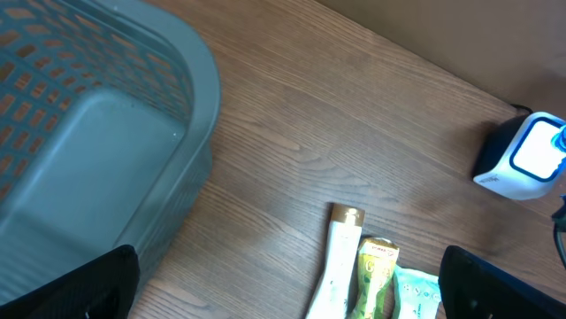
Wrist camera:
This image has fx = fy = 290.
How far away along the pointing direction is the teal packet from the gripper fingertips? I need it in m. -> 0.233
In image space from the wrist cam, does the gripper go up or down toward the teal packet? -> down
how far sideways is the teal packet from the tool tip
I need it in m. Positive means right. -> +0.204
